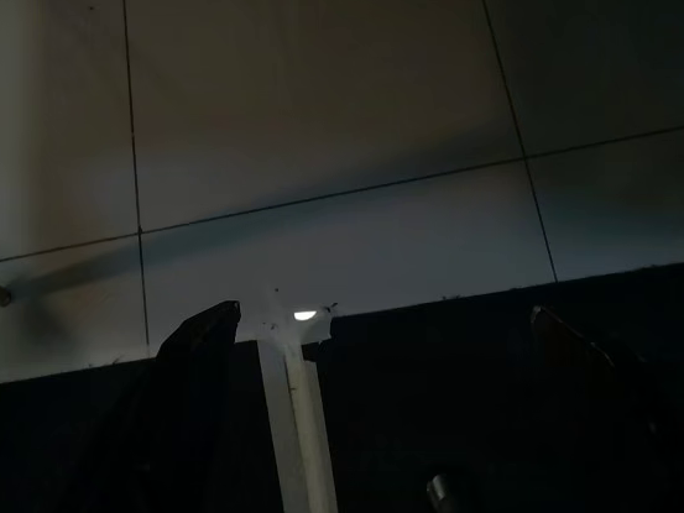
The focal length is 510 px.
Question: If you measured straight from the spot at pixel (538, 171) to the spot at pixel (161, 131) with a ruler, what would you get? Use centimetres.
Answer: Best guess: 44.0 cm.

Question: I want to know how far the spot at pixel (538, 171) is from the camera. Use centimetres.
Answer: 53.6 cm, roughly.

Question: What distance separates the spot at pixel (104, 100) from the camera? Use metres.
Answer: Looks like 0.630 m.

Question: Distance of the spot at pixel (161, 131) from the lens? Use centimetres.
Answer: Its depth is about 60.7 cm.

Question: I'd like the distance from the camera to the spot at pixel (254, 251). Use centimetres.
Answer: 55.2 cm or so.

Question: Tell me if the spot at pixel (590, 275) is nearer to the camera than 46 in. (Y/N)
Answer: Y

